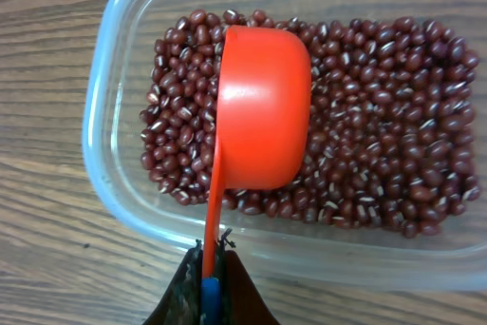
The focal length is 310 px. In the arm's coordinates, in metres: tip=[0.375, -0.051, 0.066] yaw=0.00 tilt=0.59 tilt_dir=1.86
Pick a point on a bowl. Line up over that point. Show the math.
Bowl: at (470, 258)
Going straight down, the gripper lands at: (245, 235)
Error right in the picture ~ 0.106 m
Error up in the picture ~ -0.008 m
Picture right, in the arm's axes = (cos(yaw), sin(yaw)) = (cos(0.00), sin(0.00)) = (1.000, 0.000)
Picture up, in the arm's axes = (-sin(yaw), cos(yaw)) = (0.000, 1.000)
Move = error right * picture right + error up * picture up = 0.106 * (1.000, 0.000) + (-0.008) * (0.000, 1.000) = (0.106, -0.008) m
Goal = tip + move = (0.375, -0.051) + (0.106, -0.008) = (0.481, -0.059) m
Distance to move = sqrt(0.106**2 + (-0.008)**2) = 0.106 m
Lined up to begin with (within 0.02 m)? 0.106 >= 0.02, so no
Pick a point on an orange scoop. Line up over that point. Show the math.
Orange scoop: at (265, 69)
Going straight down, the gripper lands at: (245, 235)
Error right in the picture ~ 0.015 m
Error up in the picture ~ 0.061 m
Picture right, in the arm's axes = (cos(yaw), sin(yaw)) = (cos(0.00), sin(0.00)) = (1.000, 0.000)
Picture up, in the arm's axes = (-sin(yaw), cos(yaw)) = (0.000, 1.000)
Move = error right * picture right + error up * picture up = 0.015 * (1.000, 0.000) + 0.061 * (0.000, 1.000) = (0.015, 0.061) m
Goal = tip + move = (0.375, -0.051) + (0.015, 0.061) = (0.390, 0.010) m
Distance to move = sqrt(0.015**2 + 0.061**2) = 0.063 m
Lined up to begin with (within 0.02 m)? 0.063 >= 0.02, so no
